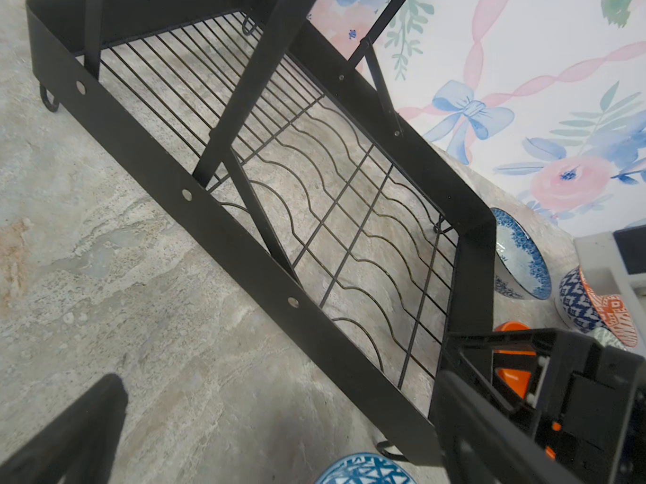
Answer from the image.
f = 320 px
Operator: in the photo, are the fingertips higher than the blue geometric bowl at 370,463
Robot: yes
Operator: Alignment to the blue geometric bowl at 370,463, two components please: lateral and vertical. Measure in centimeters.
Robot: 5.5 cm right, then 12.1 cm down
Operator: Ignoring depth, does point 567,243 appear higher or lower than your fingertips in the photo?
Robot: higher
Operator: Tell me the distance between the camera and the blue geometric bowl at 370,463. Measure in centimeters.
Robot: 18.6 cm
